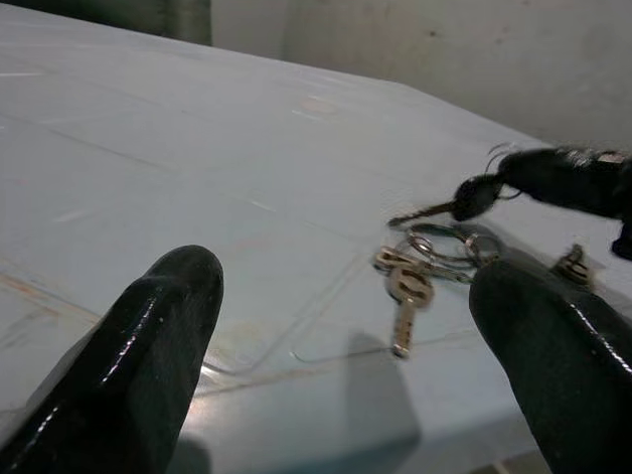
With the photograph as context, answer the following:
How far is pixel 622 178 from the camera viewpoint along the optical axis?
0.189 metres

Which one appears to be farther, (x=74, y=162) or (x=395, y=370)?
(x=74, y=162)

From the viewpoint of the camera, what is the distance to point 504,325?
89mm

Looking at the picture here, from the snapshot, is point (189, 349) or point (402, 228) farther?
point (402, 228)

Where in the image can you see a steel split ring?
[446, 258]

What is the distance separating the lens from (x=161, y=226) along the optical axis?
0.191 metres

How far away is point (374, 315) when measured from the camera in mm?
167

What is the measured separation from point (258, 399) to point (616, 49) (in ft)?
3.266

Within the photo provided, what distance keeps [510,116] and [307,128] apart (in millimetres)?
650

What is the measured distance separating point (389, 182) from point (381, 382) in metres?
0.197

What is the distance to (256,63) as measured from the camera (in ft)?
2.311

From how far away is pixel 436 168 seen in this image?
370 mm

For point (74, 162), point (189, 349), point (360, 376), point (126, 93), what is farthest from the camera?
point (126, 93)

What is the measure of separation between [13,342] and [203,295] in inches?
2.98

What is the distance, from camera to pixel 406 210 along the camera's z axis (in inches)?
10.49

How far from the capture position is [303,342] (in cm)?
14.5

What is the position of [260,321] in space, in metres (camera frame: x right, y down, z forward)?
(-0.020, 0.031, 0.150)

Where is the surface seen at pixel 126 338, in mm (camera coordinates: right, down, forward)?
(-29, 16, 63)
